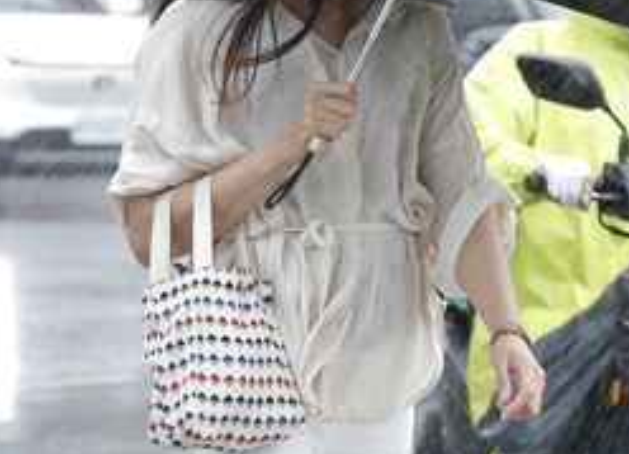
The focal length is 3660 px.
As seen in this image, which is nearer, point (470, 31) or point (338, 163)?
point (338, 163)

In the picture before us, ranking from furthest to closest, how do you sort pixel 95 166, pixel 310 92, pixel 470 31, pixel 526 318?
pixel 95 166
pixel 470 31
pixel 526 318
pixel 310 92

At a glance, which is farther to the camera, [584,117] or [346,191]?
[584,117]

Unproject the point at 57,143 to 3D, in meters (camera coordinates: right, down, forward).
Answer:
(-1.61, -0.52, 22.85)

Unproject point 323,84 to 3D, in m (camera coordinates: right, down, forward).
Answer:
(0.01, -0.20, 5.14)

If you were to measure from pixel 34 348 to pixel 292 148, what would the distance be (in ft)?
31.7

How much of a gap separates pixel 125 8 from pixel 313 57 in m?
17.8

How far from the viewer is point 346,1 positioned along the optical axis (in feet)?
17.8

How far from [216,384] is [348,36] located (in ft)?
1.91

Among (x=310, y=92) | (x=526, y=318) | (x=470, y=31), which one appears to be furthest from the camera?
(x=470, y=31)

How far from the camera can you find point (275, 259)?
5.30 m

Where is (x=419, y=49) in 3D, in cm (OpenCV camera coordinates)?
(16, -26, 545)

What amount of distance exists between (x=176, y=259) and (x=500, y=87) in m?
1.91

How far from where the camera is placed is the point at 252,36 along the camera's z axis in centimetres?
528

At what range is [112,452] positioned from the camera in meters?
11.8

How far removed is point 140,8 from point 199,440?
18.4 meters

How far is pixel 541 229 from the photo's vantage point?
7091 millimetres

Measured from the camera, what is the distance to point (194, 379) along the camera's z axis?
5.13 metres

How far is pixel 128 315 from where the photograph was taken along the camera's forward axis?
1600cm

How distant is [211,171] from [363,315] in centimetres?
31

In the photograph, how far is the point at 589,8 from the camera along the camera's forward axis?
555cm

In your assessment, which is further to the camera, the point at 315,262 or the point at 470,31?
the point at 470,31

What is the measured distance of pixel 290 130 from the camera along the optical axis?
516cm
